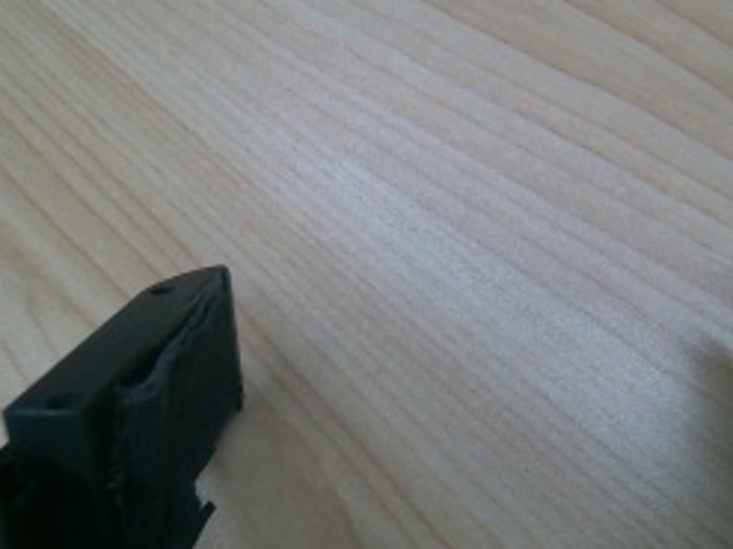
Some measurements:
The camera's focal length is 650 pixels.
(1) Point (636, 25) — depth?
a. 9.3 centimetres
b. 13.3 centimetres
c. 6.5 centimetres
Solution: b
